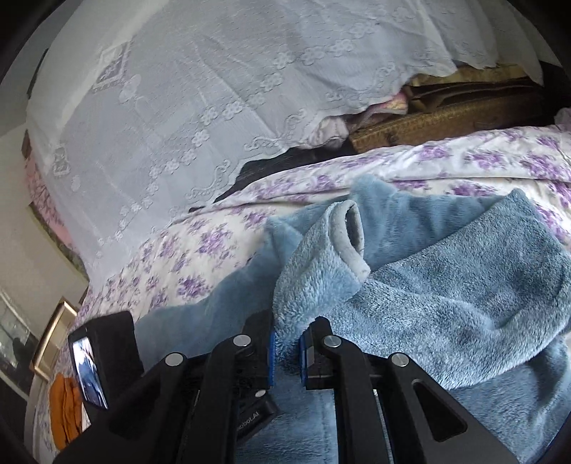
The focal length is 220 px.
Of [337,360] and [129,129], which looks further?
[129,129]

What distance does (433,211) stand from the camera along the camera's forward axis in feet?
0.542

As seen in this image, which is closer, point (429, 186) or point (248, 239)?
point (429, 186)

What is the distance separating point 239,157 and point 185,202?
0.716 feet

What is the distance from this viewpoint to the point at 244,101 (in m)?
0.410

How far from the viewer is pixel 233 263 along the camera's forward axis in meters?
0.310

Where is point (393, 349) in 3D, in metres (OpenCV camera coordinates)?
(0.064, 0.065, 0.107)

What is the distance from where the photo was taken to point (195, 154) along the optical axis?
1.621ft

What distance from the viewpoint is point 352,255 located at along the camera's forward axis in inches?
3.27

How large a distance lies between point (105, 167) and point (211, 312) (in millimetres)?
641

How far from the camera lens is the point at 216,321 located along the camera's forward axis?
217mm

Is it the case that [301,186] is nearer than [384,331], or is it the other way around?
[384,331]

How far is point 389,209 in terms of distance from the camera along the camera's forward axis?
0.189 meters

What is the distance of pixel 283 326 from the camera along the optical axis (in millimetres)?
91

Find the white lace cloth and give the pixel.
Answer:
(214, 89)

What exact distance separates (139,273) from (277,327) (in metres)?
0.537

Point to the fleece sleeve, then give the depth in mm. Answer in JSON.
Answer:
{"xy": [321, 264], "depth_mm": 87}

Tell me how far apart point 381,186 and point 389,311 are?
0.424 ft

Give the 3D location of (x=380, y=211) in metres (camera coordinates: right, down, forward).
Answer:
(0.088, -0.027, 0.192)
